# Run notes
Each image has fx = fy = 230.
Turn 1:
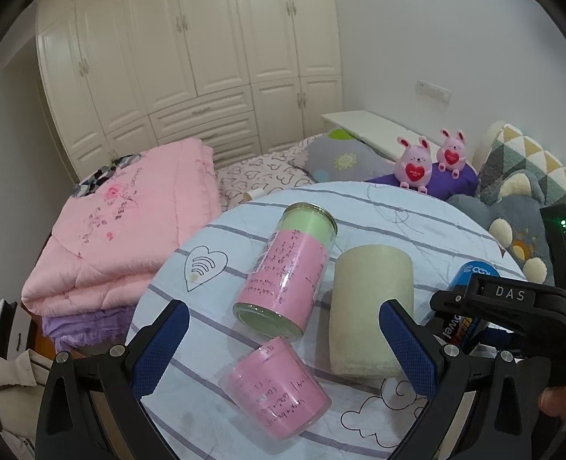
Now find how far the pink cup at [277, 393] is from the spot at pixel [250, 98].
about 71.6 inches

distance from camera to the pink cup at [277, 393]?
about 4.9 inches

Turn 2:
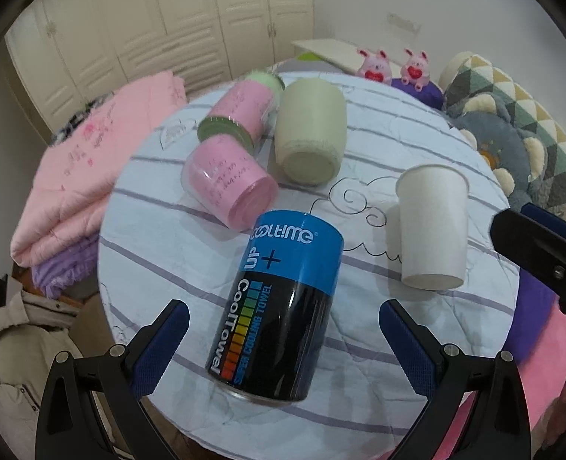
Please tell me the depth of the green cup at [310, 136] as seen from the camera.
about 7.3 inches

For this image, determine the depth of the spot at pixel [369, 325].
about 6.1 inches

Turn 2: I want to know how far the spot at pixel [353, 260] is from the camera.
about 7.2 inches

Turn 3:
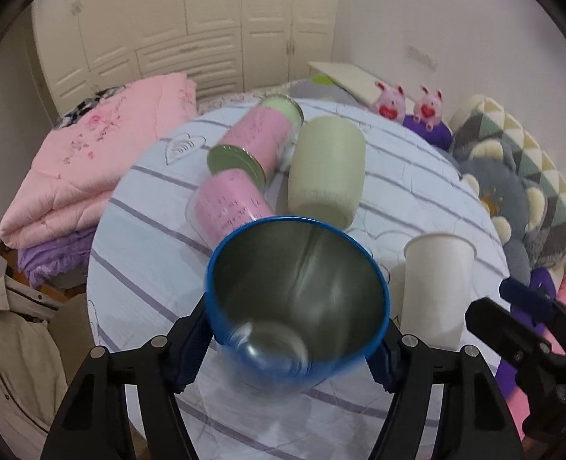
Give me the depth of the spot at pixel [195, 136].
about 12.0 inches

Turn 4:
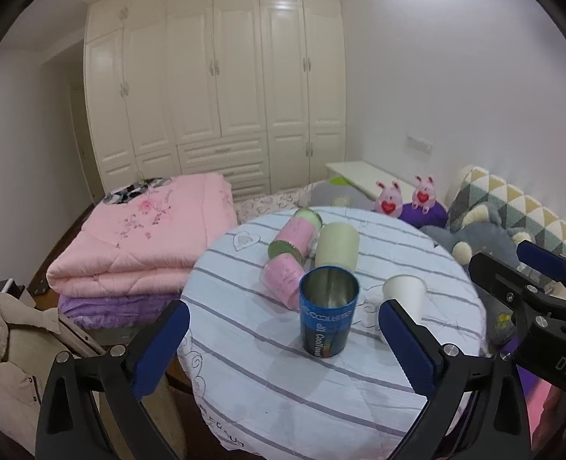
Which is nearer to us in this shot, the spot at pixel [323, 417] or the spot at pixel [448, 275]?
the spot at pixel [323, 417]

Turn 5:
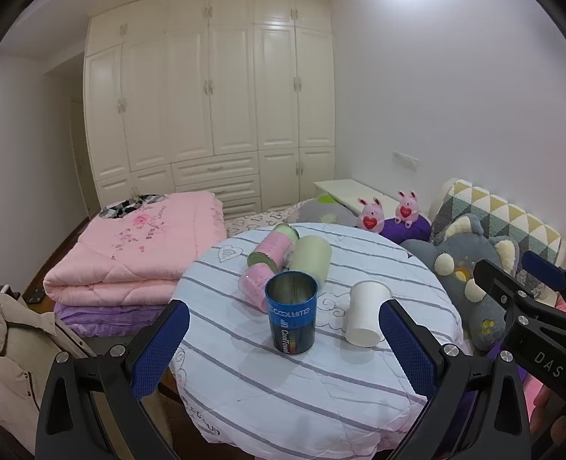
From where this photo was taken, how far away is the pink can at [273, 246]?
about 17.8 inches

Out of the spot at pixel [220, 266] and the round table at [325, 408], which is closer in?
the round table at [325, 408]

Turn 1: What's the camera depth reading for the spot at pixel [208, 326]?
about 8.6 inches

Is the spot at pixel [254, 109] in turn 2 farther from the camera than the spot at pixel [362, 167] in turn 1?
nope

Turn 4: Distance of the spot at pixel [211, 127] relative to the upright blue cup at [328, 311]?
about 75.1 inches

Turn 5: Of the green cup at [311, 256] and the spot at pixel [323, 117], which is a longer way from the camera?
the spot at pixel [323, 117]

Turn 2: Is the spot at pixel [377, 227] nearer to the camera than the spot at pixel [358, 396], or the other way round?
the spot at pixel [358, 396]

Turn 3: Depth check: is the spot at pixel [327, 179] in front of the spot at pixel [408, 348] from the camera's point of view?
nope

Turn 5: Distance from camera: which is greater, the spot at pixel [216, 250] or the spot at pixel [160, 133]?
the spot at pixel [160, 133]

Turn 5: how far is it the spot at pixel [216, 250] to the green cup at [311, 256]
about 10.0 inches

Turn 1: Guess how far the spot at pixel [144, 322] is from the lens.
about 8.9 inches

